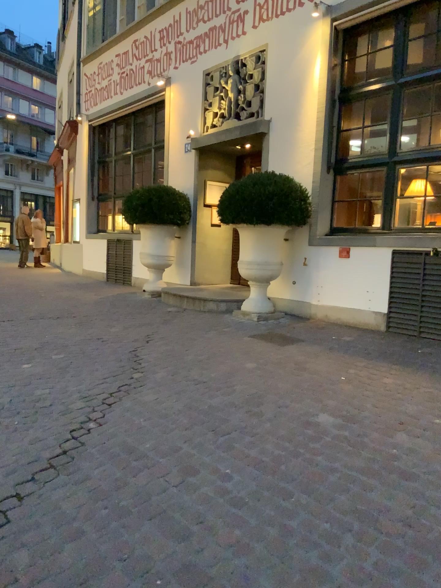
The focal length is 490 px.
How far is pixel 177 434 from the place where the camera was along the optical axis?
277 cm

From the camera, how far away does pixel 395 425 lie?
9.16ft

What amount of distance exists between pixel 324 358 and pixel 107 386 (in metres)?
1.78

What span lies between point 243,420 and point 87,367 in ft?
5.32

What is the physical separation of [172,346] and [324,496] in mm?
2602

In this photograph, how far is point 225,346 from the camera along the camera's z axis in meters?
4.53

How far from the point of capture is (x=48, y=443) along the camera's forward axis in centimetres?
269

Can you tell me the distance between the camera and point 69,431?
9.28 ft

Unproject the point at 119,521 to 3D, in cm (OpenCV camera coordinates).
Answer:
(-41, 96, 201)

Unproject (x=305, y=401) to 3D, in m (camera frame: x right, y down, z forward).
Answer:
(0.56, 0.74, 3.18)

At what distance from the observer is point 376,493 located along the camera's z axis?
213 cm

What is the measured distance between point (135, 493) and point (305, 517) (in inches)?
29.8

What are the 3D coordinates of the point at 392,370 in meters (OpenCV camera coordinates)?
(1.34, 0.64, 3.77)

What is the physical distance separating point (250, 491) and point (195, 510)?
0.27 meters

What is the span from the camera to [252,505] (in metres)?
2.07

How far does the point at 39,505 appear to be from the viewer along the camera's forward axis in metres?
2.14

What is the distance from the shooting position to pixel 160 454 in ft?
8.32
